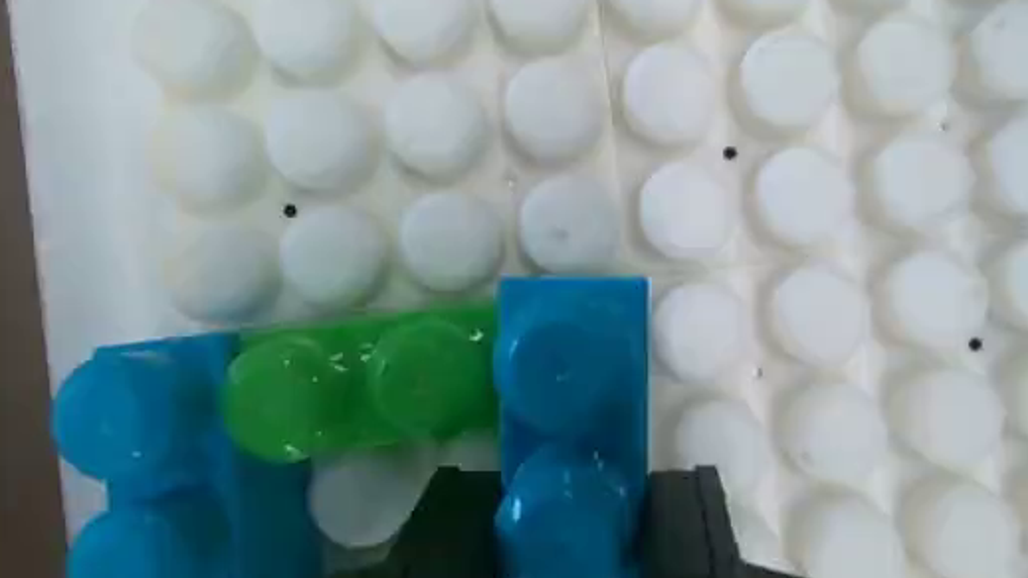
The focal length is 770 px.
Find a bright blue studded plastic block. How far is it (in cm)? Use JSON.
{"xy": [205, 523], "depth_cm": 16.3}
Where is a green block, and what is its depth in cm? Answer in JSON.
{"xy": [375, 381], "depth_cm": 16.1}
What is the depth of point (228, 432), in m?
0.17
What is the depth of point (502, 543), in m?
0.12
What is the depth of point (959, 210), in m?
0.21
